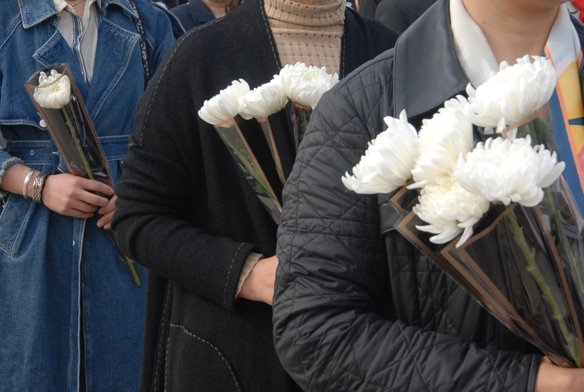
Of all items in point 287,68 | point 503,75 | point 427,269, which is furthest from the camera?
point 287,68

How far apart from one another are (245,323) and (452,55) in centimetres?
94

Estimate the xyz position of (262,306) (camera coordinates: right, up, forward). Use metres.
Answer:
(-0.06, -0.24, 2.42)

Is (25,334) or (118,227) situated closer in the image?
(118,227)

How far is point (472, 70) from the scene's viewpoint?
1.74 metres

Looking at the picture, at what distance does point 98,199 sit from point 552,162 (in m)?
1.88

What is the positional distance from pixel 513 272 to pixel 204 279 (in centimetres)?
108

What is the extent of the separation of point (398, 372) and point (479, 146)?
0.41 metres

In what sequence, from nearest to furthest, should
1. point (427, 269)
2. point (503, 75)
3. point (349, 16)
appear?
point (503, 75) → point (427, 269) → point (349, 16)

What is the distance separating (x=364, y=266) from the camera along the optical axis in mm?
1647

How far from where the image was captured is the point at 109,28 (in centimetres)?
326

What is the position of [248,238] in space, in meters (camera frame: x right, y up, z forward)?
(-0.10, -0.10, 2.52)

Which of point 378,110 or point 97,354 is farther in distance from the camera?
point 97,354

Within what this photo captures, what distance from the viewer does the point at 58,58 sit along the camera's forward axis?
124 inches

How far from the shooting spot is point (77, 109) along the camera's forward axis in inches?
115

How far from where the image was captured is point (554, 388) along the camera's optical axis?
152 centimetres

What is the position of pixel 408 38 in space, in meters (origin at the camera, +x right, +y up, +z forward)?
(0.19, 0.26, 1.78)

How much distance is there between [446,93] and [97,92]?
5.65 ft

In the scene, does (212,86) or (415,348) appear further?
(212,86)

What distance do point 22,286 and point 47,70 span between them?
1.95 ft

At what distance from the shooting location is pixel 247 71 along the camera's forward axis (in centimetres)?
256

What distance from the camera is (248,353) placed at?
2.43m

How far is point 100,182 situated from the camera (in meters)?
3.02
